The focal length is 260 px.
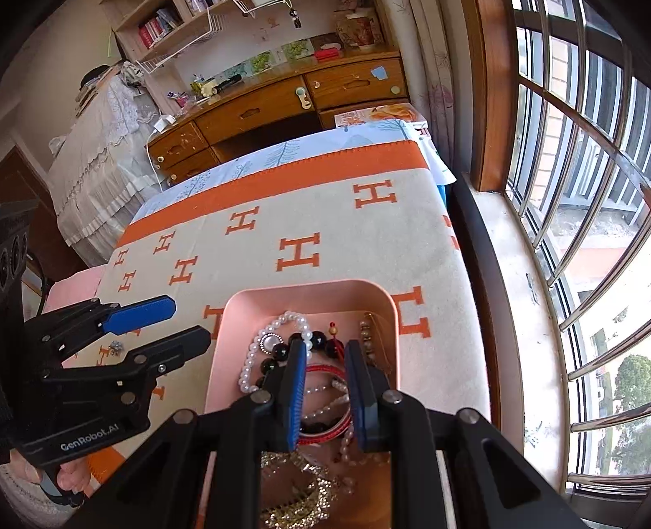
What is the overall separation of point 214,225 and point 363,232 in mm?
222

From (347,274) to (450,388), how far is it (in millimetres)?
131

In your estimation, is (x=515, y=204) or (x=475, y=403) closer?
(x=475, y=403)

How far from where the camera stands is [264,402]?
72 mm

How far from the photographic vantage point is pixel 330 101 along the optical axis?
78.5cm

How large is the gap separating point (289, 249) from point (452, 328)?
6.98 inches

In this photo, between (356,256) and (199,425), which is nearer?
(199,425)

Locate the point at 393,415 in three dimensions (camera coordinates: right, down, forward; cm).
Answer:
(2.1, 4.6, 6.7)

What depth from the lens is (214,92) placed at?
1.046m

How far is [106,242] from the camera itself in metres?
1.326

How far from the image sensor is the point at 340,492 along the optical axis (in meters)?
0.120

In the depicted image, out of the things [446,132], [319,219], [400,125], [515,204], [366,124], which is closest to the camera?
[319,219]

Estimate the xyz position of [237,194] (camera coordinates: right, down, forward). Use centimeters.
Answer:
(-13.8, -11.2, 37.7)

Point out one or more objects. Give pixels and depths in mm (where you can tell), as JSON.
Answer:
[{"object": "small clear gem", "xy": [115, 347]}, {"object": "white pearl bracelet", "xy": [251, 360]}, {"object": "barred window", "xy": [575, 201]}, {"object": "pink tray", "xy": [307, 289], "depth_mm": 182}, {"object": "red bangle", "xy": [329, 369]}]

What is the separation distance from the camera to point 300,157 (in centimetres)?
38.8

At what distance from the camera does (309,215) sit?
292mm

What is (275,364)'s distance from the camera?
18.4 centimetres

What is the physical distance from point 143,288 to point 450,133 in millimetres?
1016
